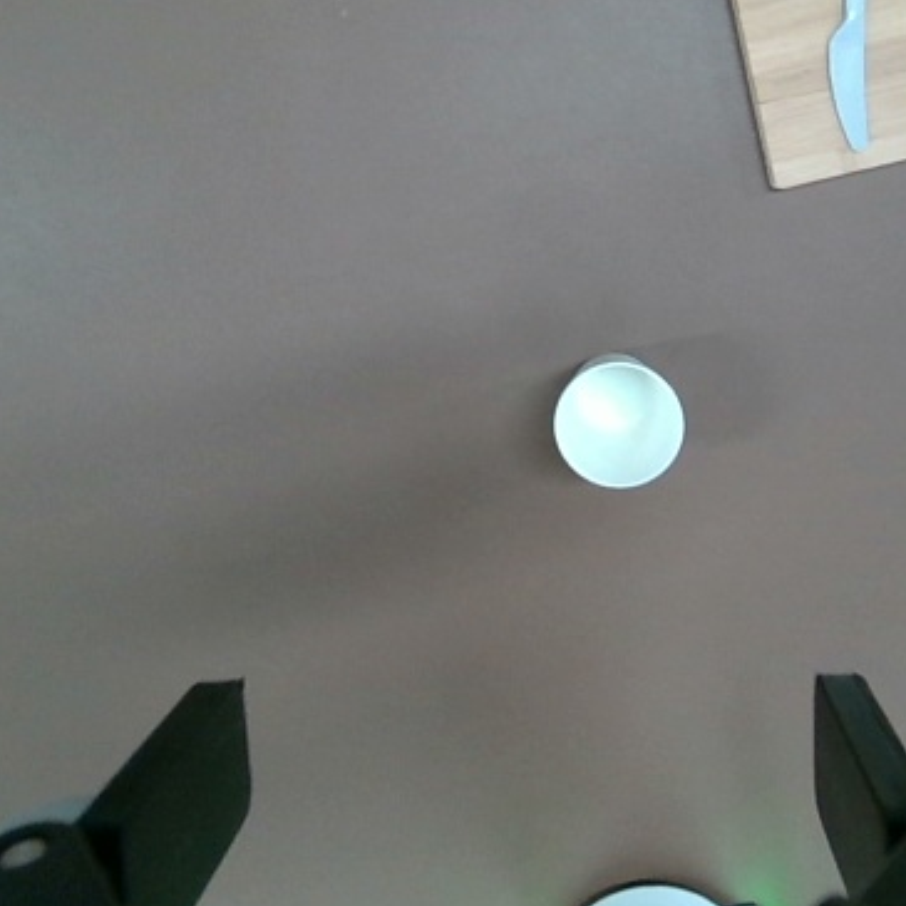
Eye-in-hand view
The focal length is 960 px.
<question>I'd like to know the width of the cup at (619,413).</question>
<answer>7.7 centimeters</answer>
<question>Give me the range from the camera to the cup at (619,413).</question>
<answer>57.5 centimeters</answer>
